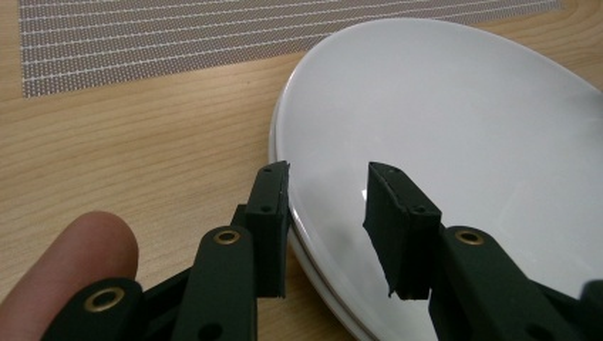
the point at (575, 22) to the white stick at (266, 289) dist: Not in this picture.
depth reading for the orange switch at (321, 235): Not found.
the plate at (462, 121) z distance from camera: 186 mm.
